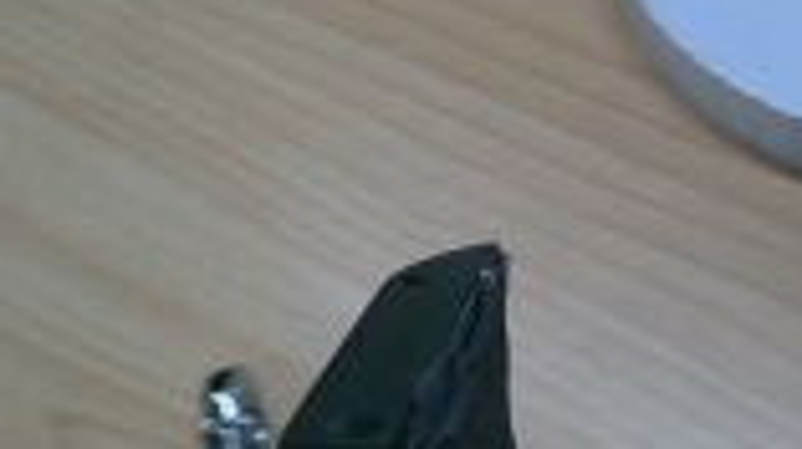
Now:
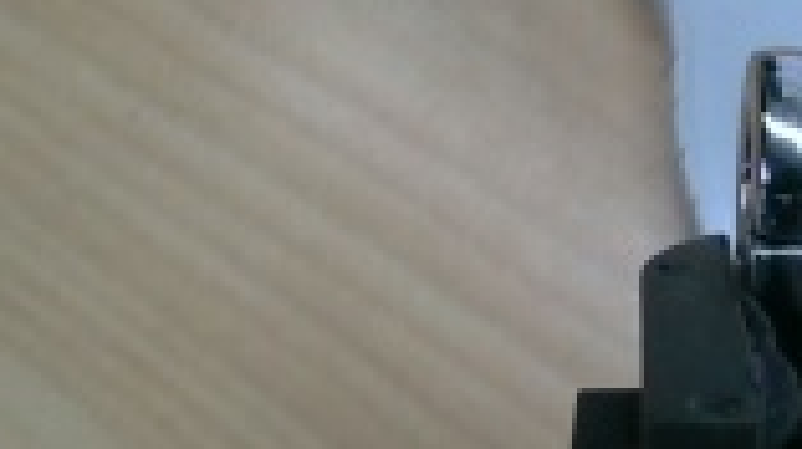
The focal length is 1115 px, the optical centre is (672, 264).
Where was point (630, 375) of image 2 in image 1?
[587, 113]
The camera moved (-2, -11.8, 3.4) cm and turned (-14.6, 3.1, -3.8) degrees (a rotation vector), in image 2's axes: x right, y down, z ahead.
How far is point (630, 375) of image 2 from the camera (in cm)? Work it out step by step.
Same point in image 1: (587, 113)
Lens distortion: small
Corrected for the turn = (587, 113) rotated by (14.6, -3.1, 3.8) degrees = (538, -203)
Disparity in y = -203 - 375 = -578 px
Pixels from centre = -203 - 264 = -467 px
Depth = (focal length * move down - pixels from centre * move ahead) / disparity = (1115 * (-11.8) - (-467) * 3.4) / (-578) = (-13157 - (-1587.8)) / (-578) = -11569.2 / (-578) = 20.0 cm
